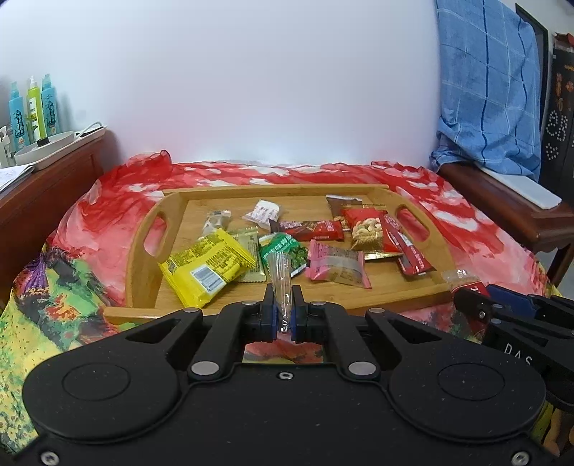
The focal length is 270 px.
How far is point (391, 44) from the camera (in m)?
0.545
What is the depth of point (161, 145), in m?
0.644
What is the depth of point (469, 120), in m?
0.584
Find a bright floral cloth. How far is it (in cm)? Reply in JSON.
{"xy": [78, 246], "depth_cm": 30.5}
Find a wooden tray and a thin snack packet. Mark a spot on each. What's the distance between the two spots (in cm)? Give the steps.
Wooden tray: pixel (184, 209), depth ≈ 37.6 cm
Thin snack packet: pixel (329, 262), depth ≈ 25.4 cm
Offset across the image ≈ 20.1 cm
Depth offset = 37.6 - 25.4 = 12.2 cm
Straight-line distance = √(offset across the image² + depth offset²) = √(20.1² + 12.2²) = 23.5 cm
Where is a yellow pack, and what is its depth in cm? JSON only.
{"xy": [198, 272], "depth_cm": 24.2}
